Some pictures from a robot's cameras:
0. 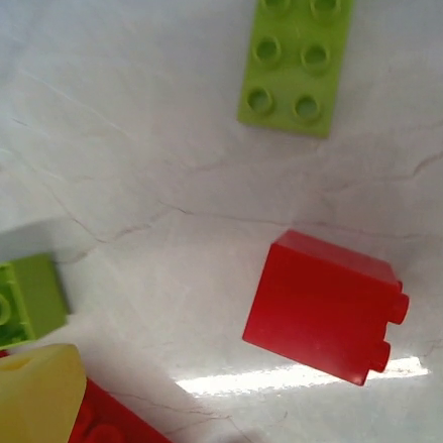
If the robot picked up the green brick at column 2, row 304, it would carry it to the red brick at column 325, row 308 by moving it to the right in the frame.
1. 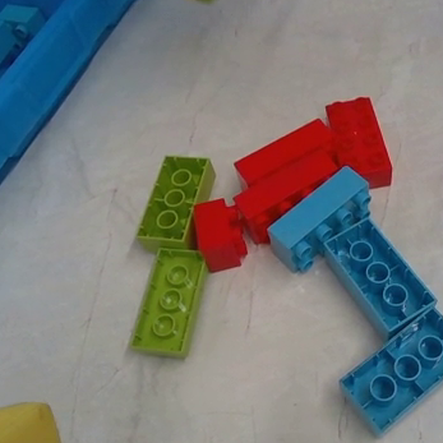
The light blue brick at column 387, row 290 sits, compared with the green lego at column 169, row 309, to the right in the photo.
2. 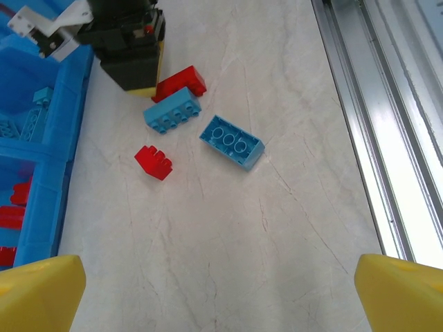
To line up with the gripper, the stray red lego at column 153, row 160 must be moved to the right in this image.
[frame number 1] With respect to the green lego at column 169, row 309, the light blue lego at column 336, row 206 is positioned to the right in the frame.
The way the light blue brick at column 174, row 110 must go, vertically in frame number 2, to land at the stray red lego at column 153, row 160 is down.
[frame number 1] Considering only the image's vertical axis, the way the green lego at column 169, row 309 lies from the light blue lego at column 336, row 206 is down.
